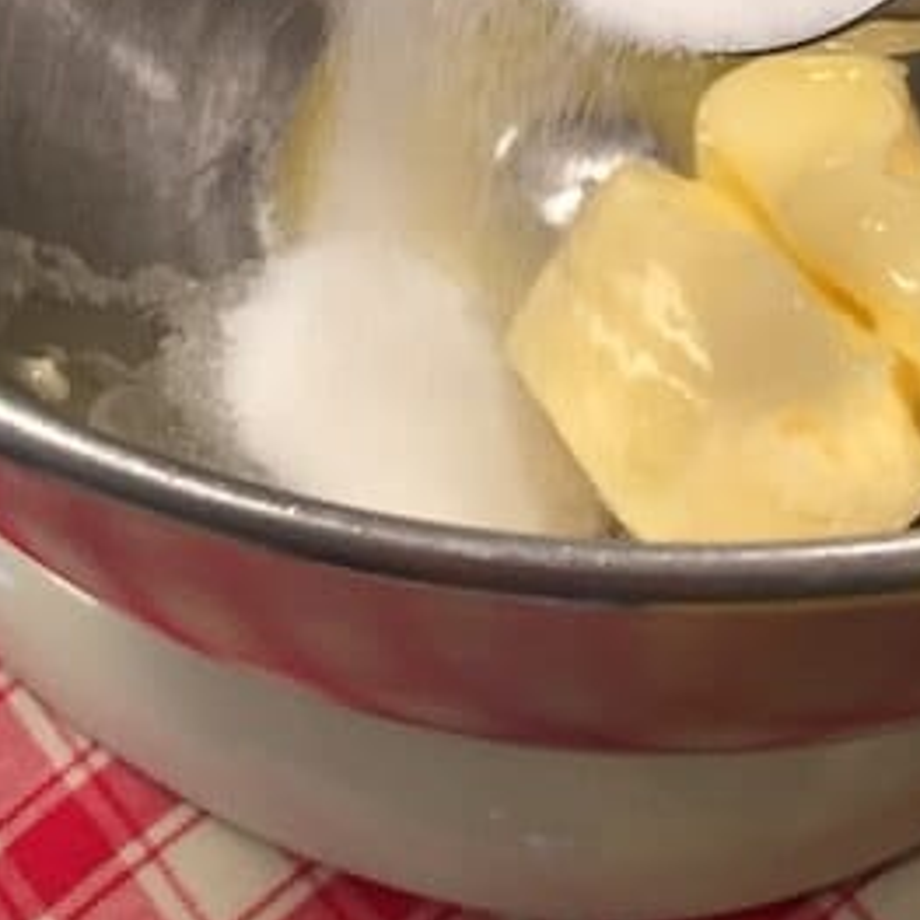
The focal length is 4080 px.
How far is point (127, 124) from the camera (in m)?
0.489
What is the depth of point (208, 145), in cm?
49.5
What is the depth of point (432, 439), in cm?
45.0
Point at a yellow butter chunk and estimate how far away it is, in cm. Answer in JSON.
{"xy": [715, 376], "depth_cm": 42.4}
